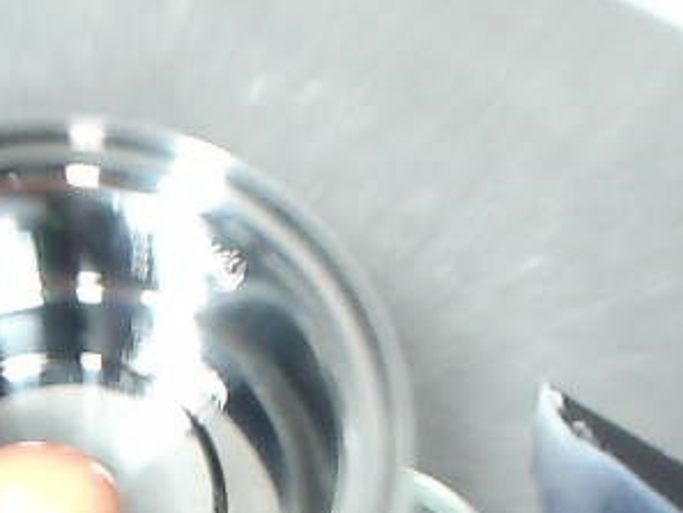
Tell me how far into the scene the egg @ (40, 504) sits, measured from the camera. Measure in centimeters. Digits only. 38.3
Quick sanity check: the point at (449, 192) more than 100 cm out from the camera? Answer yes or no. No
What's the depth to the point at (226, 261), in centimeters? Digits only. 38.4
